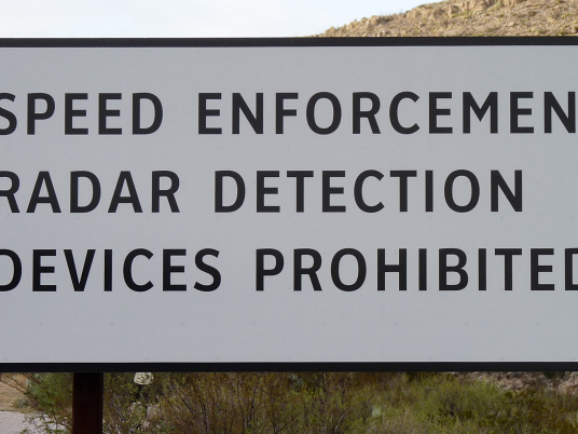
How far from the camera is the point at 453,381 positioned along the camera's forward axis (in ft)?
40.2

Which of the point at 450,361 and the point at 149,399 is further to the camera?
the point at 149,399

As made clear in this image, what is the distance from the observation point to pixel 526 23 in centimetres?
4960

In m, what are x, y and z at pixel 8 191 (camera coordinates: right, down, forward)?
(-1.18, -0.11, 3.35)

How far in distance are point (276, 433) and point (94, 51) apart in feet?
12.1

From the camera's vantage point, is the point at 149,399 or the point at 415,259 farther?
the point at 149,399

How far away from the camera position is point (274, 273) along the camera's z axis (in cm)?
318

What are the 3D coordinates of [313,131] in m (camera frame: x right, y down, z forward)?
(0.11, -0.37, 3.22)

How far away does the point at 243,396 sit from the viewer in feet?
20.4

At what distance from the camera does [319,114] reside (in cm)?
323

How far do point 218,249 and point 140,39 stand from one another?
0.98m

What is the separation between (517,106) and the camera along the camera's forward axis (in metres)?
3.10

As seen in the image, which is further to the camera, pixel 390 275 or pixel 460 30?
pixel 460 30

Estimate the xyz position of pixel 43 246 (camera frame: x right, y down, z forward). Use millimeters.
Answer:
(-1027, 128, 3316)

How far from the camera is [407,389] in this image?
12933mm

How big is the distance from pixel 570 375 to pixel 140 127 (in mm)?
23180

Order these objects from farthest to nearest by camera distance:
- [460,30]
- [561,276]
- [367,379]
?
[460,30], [367,379], [561,276]

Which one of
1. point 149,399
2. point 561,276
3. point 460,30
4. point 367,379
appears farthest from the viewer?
point 460,30

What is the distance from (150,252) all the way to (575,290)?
180 cm

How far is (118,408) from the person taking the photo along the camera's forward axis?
6207mm

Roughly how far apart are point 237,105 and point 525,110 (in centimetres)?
124

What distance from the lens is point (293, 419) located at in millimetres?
6338

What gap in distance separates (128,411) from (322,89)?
3965 millimetres
